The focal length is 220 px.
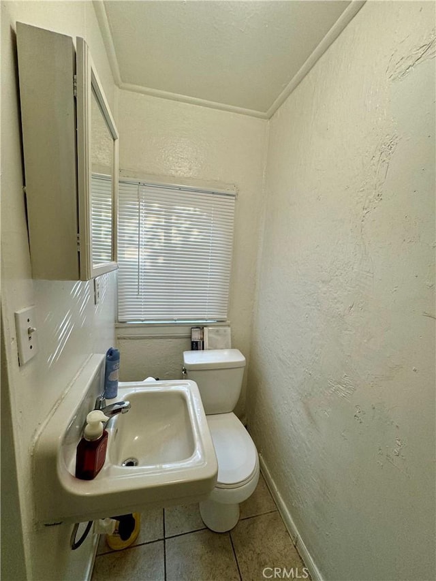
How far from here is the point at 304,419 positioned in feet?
3.66

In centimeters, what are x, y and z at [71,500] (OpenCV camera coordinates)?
(-38, 55, 59)

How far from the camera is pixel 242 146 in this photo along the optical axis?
156cm

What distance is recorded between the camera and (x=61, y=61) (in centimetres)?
49

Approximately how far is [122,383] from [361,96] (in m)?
1.59

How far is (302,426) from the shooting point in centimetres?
113

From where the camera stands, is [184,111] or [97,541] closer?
[97,541]

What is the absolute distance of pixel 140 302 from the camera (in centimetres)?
157

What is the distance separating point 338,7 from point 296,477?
2102mm

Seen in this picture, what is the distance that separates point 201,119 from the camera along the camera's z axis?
1479 millimetres

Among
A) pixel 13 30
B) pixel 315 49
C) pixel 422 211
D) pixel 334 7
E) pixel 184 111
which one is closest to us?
pixel 13 30

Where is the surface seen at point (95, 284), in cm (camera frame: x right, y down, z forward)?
(-56, -3, 102)

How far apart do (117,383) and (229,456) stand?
0.72 meters

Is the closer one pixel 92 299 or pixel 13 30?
pixel 13 30

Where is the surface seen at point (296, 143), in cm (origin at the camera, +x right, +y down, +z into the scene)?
(44, -83, 127)

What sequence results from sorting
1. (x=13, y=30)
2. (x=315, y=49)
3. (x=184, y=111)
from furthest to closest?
(x=184, y=111)
(x=315, y=49)
(x=13, y=30)

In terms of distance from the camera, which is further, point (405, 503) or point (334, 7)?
point (334, 7)

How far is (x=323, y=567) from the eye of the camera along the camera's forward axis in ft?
3.13

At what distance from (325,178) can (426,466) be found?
1.08 meters

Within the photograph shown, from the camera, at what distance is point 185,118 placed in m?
1.46

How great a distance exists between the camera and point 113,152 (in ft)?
3.33

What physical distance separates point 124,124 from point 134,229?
2.08ft

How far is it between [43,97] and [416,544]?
1.46 m
